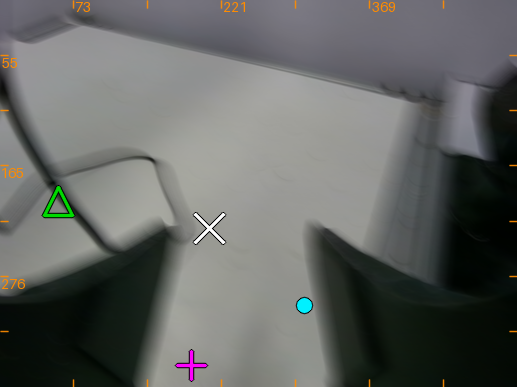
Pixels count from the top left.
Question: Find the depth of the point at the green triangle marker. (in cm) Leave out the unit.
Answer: 31.4

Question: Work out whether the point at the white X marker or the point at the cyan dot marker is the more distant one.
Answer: point at the white X marker

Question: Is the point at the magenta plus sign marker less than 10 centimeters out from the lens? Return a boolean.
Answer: false

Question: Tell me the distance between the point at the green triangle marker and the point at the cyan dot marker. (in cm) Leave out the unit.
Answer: 25.7

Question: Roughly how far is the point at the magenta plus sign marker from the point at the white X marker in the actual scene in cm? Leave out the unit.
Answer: 11.7

